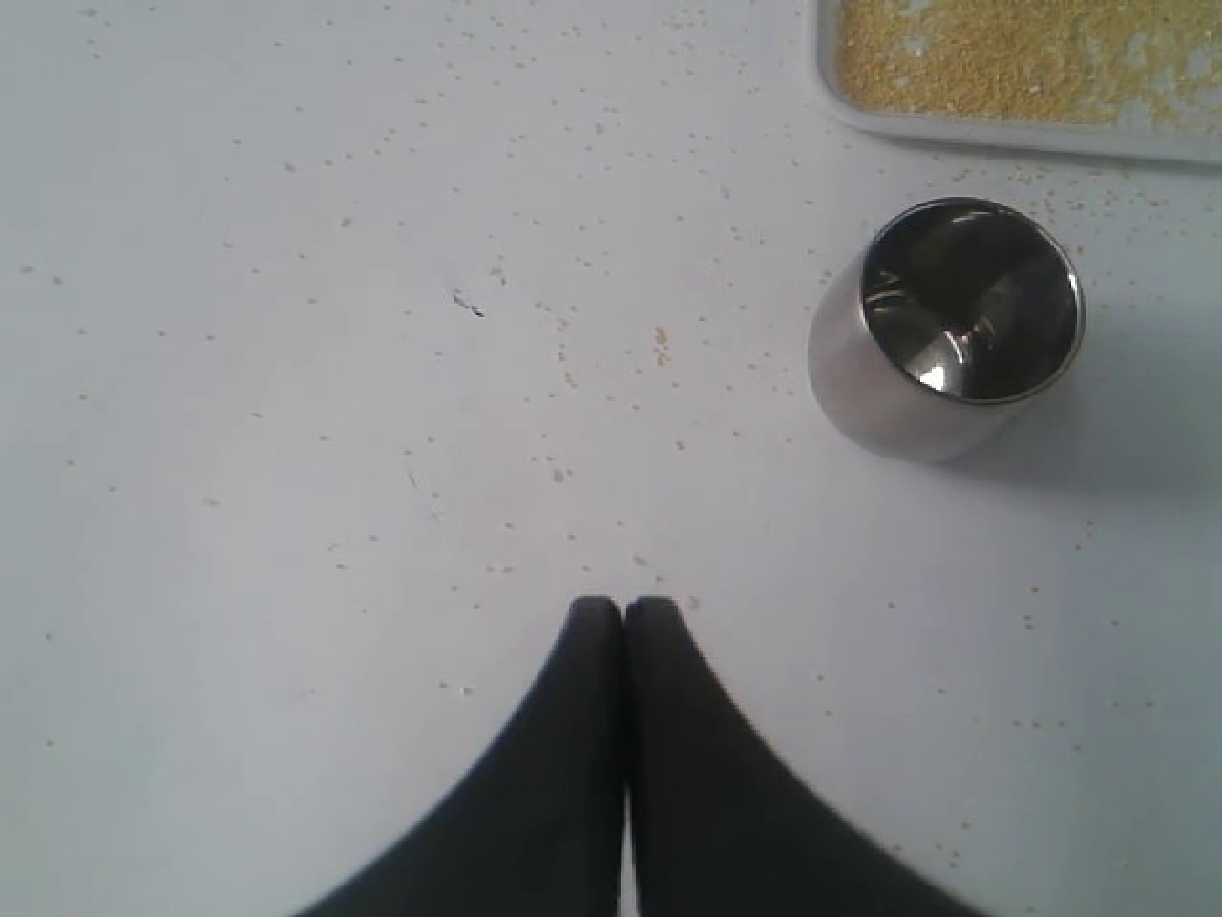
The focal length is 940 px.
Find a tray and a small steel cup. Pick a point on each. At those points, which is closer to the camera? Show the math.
Tray: pixel (1198, 144), depth ≈ 37.2 cm
Small steel cup: pixel (951, 319), depth ≈ 33.3 cm
Comparison: 33.3 < 37.2
Closer: small steel cup
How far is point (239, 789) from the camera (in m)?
0.29
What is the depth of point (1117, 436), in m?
0.34
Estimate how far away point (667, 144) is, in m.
0.37
